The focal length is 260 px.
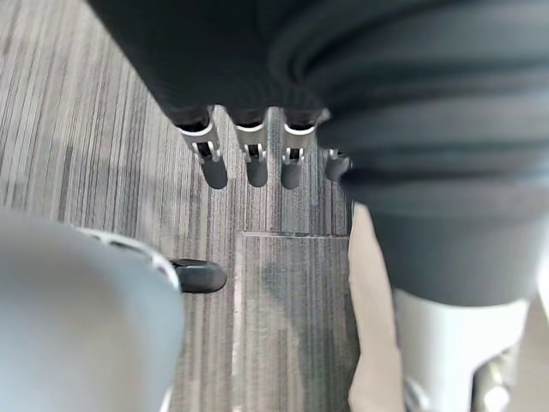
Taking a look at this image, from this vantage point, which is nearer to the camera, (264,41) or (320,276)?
(264,41)

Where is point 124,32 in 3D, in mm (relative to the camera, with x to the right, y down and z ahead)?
(-39, -45, 64)

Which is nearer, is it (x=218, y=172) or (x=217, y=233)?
(x=218, y=172)

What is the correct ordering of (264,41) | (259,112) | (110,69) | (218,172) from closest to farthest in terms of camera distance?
(264,41), (259,112), (218,172), (110,69)

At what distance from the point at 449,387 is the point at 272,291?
544mm

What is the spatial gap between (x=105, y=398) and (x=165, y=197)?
0.474 meters

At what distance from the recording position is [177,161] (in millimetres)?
573

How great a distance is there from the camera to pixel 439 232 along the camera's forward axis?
0.059m

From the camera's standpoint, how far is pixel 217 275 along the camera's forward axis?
0.553 m

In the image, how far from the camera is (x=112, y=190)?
1.754ft

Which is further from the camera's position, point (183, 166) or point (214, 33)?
point (183, 166)

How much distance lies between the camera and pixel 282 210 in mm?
623

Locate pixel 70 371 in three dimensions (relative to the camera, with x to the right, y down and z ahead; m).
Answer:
(-0.101, 0.075, 0.123)

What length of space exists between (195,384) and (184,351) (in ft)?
0.228

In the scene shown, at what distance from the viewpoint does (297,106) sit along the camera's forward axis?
89 mm

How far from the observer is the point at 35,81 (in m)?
0.521

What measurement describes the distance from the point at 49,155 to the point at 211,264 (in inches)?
15.08

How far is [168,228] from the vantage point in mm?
552

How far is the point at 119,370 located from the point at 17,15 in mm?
784

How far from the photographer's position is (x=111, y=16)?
0.060m

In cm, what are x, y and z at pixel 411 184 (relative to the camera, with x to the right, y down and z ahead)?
(2.9, -0.7, 5.8)

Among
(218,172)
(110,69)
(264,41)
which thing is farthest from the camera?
(110,69)

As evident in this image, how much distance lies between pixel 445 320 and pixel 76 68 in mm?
747
